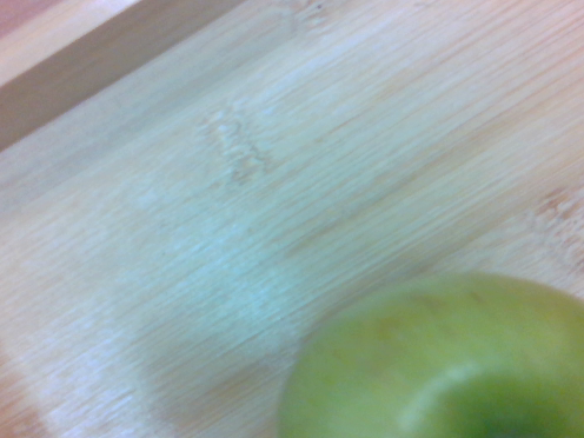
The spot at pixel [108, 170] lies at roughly 15 cm from the camera.
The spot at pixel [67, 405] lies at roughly 15 cm from the camera.
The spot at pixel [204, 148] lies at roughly 15 cm from the camera.
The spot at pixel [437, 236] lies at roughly 15 cm from the camera.
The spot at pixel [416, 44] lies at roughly 15 cm from the camera.
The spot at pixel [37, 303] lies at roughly 15 cm from the camera.
